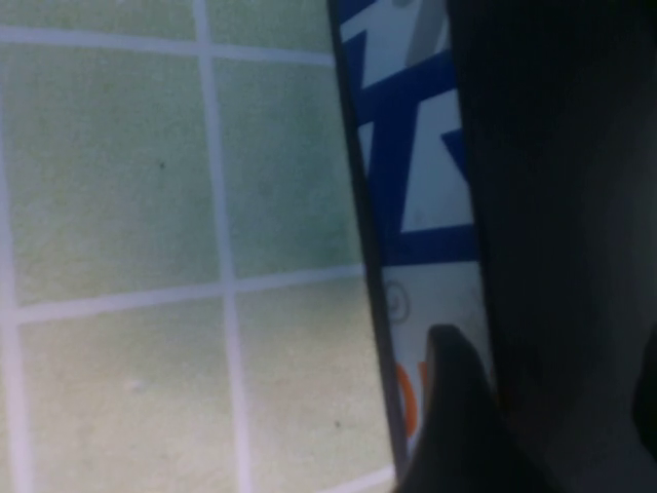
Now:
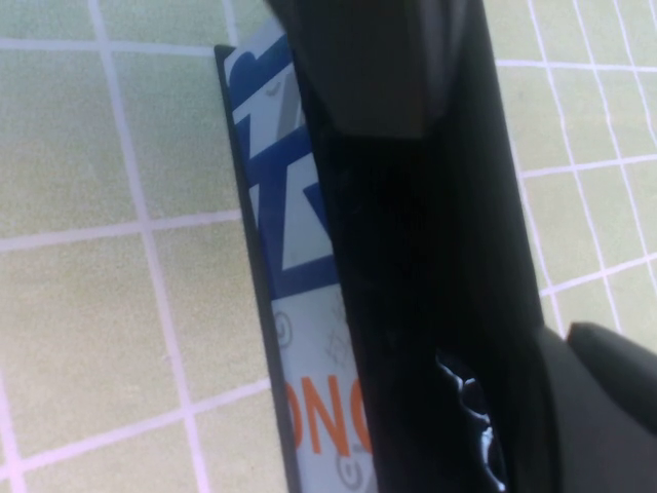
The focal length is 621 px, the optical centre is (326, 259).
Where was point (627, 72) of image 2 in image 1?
out of view
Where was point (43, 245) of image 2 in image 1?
[266, 62]
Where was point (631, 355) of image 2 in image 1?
on the gripper
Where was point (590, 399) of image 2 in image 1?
on the gripper
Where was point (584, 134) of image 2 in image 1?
out of view
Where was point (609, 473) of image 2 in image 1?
on the gripper
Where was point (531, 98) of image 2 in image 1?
out of view
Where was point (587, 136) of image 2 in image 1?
out of view
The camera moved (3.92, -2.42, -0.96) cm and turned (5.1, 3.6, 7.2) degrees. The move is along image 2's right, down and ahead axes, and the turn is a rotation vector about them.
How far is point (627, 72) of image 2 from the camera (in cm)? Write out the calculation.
In image 1: out of view, so can't triangulate
Estimated depth ≈ 36.3 cm
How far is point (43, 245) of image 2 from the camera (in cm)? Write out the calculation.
In image 1: (266, 62)
Lens distortion: small
With the camera's turn undone = (266, 62) rotated by (-5.1, -3.6, -7.2) degrees = (208, 131)
Disparity in x = 208 - 43 = 165 px
Pixels from centre = 208 - 326 = -118 px
Depth = (focal length × move right - pixels from centre × move ahead) / disparity = (621 × 3.92 - (-118) × (-0.96)) / 165 = (2434.32 - 113.28) / 165 = 2321.04 / 165 = 14.1 cm
